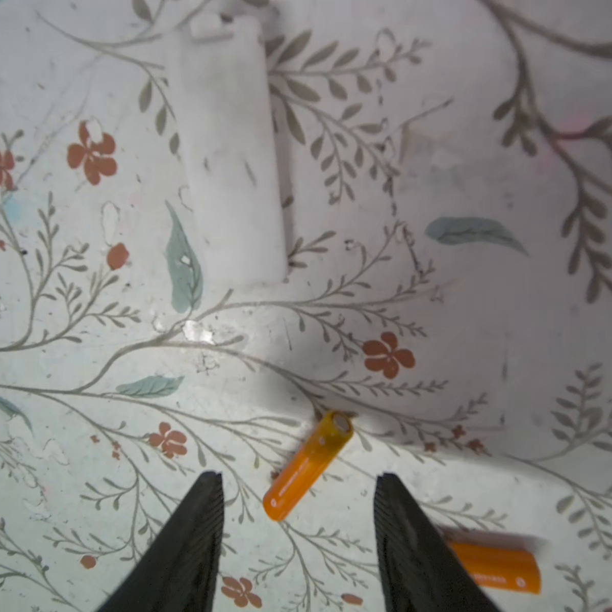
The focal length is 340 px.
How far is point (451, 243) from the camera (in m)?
0.089
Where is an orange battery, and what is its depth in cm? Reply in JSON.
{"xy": [334, 430], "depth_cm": 10.6}
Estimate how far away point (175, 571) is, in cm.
6.2
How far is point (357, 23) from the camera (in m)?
0.080
